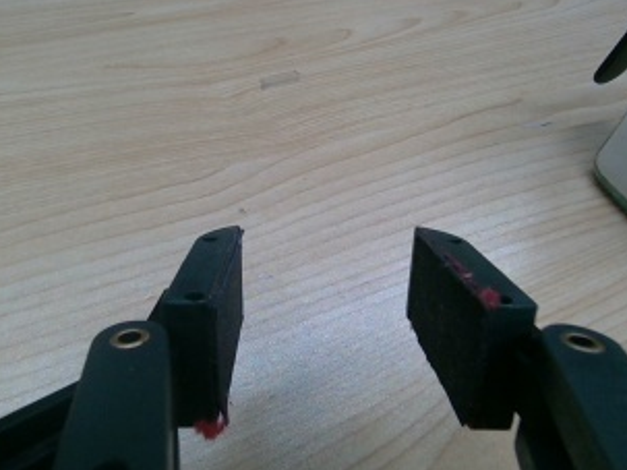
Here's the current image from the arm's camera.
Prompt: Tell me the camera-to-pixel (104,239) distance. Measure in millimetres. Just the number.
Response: 152

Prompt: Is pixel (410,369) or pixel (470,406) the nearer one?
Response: pixel (470,406)

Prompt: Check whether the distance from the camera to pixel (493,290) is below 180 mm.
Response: Yes

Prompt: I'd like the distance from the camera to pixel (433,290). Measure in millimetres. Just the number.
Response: 91

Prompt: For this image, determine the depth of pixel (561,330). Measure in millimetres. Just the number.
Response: 70

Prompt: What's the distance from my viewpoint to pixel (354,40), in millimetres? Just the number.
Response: 262

